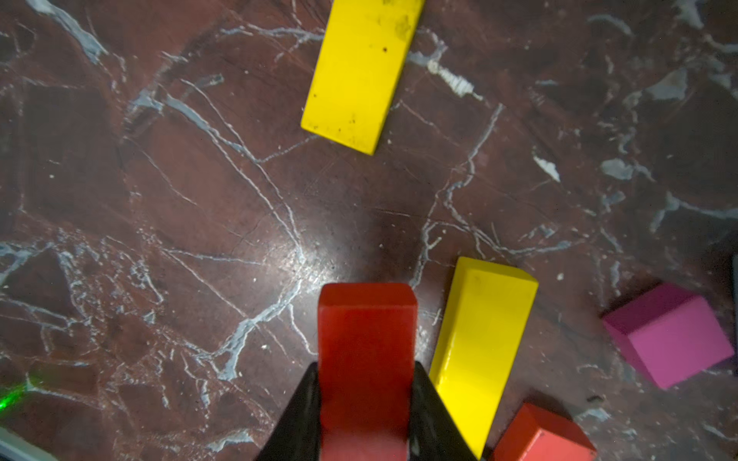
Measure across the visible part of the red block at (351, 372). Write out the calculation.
Real span ≈ 2.8 cm
Endpoints: (318, 372), (413, 372)
Span in the image = 413 − 318 = 95 px
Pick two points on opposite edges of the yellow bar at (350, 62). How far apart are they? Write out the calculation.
Real span ≈ 3.0 cm
Endpoints: (320, 53), (398, 78)
Span in the image = √((398 − 320)² + (78 − 53)²) = 82 px
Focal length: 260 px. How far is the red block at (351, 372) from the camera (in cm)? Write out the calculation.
Depth = focal length × real span ÷ span in the image = 260 × 2.8 ÷ 95 = 7.7 cm
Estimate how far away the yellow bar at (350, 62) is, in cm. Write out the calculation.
Depth = focal length × real span ÷ span in the image = 260 × 3.0 ÷ 82 = 9.5 cm
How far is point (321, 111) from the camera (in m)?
0.10
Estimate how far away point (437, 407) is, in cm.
7.1
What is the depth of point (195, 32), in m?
0.11
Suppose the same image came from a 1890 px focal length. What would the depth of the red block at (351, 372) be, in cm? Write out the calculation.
Depth = focal length × real span ÷ span in the image = 1890 × 2.8 ÷ 95 = 55.7 cm
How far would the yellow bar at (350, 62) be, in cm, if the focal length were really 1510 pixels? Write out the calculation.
Depth = focal length × real span ÷ span in the image = 1510 × 3.0 ÷ 82 = 55.2 cm
